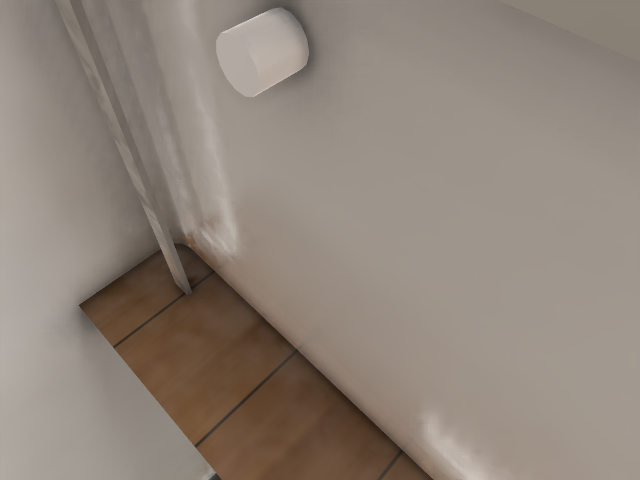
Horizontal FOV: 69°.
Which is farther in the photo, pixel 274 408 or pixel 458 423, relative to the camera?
pixel 274 408

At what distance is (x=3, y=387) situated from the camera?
0.43 meters

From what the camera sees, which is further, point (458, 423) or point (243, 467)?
point (243, 467)

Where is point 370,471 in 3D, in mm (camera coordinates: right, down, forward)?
(40, 182, 364)

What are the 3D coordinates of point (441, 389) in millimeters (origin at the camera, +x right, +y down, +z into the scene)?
(68, 84, 260)

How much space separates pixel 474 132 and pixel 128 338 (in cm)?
37.7

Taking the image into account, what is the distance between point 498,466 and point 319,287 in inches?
5.80

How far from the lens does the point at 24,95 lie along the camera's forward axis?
0.29m

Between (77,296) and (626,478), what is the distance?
0.43 meters

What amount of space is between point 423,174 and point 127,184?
305 millimetres

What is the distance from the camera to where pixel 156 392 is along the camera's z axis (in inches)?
15.50

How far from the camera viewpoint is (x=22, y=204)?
334 millimetres

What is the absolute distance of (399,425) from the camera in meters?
0.34

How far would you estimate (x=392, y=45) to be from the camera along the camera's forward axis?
0.14m

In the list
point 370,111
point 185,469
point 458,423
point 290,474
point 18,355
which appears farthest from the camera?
point 185,469

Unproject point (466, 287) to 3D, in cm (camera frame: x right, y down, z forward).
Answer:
(6.0, 2.0, 19.0)

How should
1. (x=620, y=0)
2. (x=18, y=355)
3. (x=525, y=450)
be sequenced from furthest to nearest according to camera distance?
(x=18, y=355), (x=525, y=450), (x=620, y=0)

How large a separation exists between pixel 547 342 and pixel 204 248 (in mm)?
335

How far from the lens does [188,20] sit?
8.73 inches

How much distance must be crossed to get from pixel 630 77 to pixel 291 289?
0.861ft

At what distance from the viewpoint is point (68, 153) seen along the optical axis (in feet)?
1.10

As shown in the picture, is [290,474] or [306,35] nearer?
[306,35]

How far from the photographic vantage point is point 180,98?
28.1 centimetres
